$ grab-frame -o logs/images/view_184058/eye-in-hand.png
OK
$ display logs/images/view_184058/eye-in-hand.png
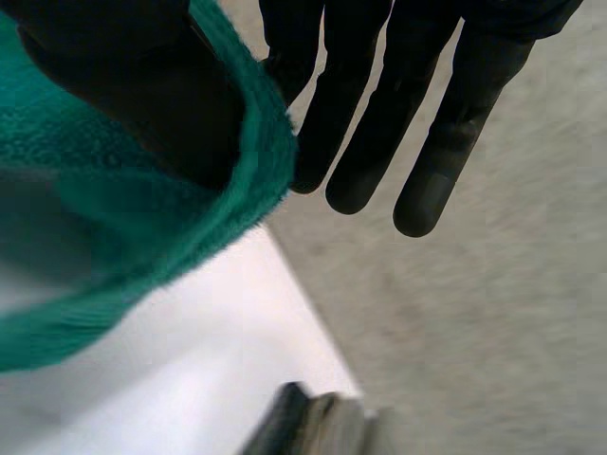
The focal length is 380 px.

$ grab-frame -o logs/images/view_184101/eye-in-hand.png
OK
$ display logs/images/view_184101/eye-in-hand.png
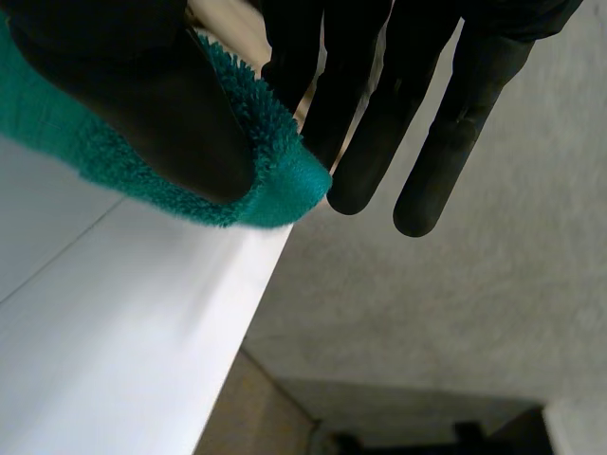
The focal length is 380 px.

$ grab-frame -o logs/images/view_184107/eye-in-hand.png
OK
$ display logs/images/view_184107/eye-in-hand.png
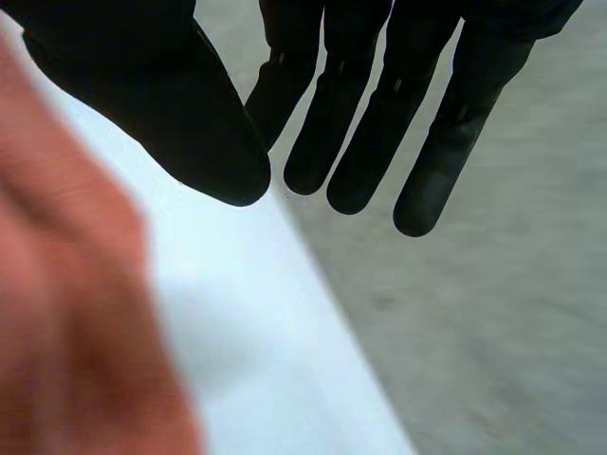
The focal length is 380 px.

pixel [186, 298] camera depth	350 mm
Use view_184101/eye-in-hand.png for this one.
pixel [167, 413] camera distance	204 mm
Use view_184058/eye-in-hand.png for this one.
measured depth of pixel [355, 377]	711 mm
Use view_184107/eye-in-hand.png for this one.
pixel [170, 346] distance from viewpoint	303 mm
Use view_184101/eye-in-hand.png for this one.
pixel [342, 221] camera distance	846 mm
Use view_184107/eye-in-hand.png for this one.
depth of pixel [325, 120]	134 mm
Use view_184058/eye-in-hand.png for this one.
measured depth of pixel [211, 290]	491 mm
